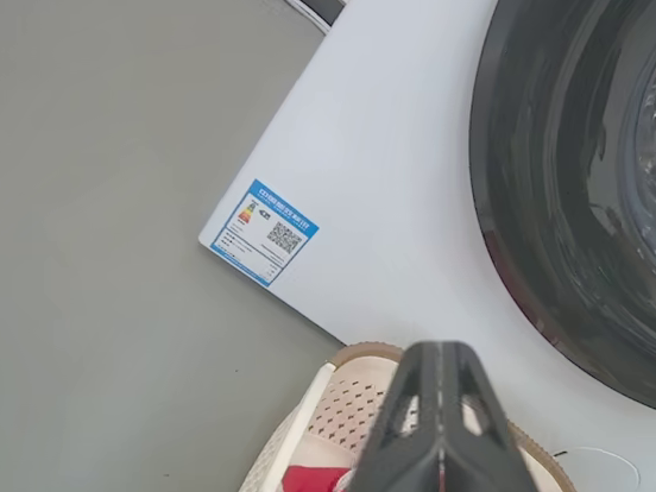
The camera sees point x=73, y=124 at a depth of 26 in.
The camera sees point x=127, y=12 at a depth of 31 in.
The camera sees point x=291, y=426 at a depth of 16 in.
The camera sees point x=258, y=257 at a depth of 24 in.
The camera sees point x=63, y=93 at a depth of 27 in.
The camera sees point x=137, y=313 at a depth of 23 in.
